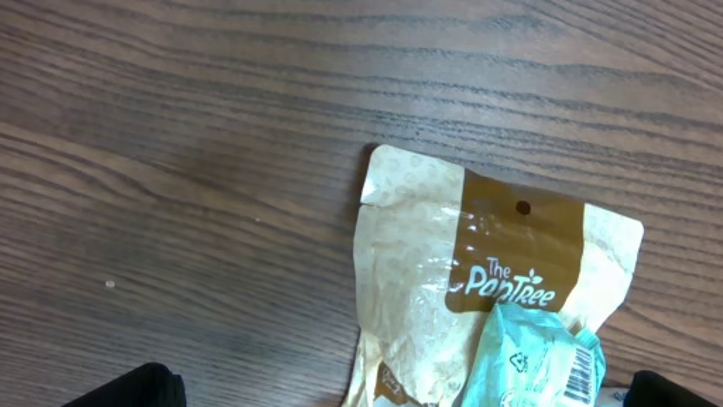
Does dragging the tan pouch rightward take it away from the middle of the image?
=> yes
Which side, left or right, should the arm veer to deliberately nudge the tan pouch?
=> right
